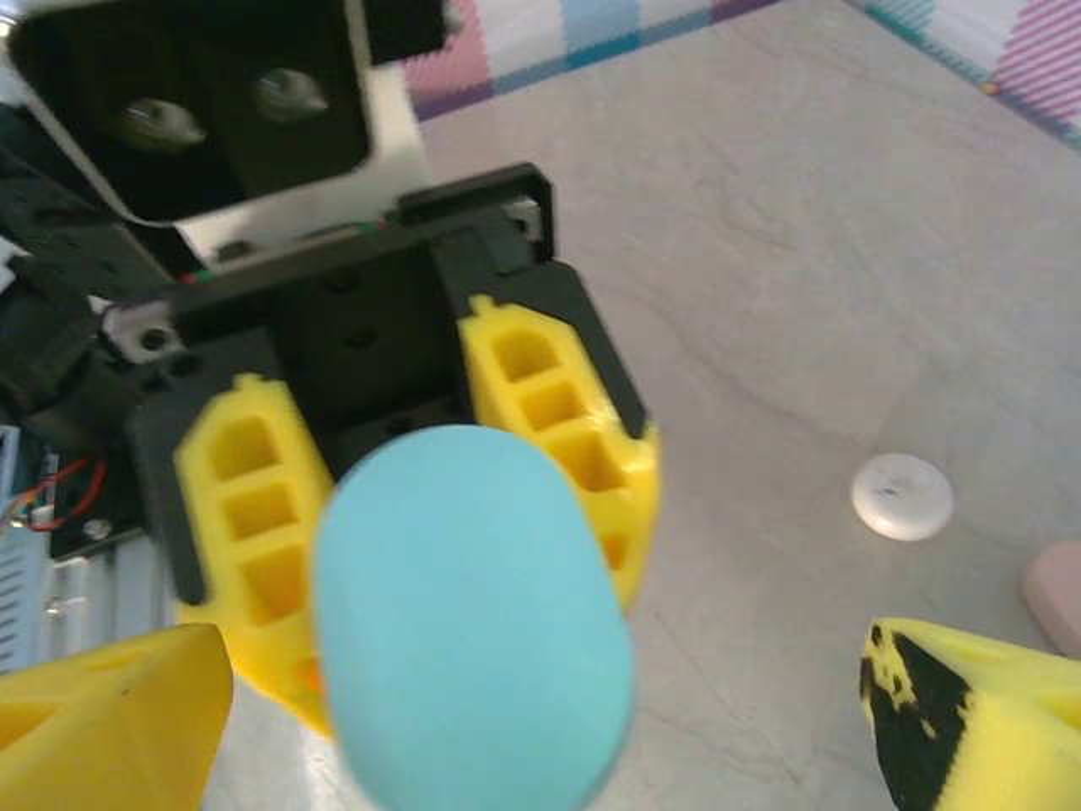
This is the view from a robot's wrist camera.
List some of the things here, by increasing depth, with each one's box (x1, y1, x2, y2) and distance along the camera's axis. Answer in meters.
- pink object: [1024, 542, 1081, 659], 0.313 m
- white round cap: [851, 454, 954, 542], 0.351 m

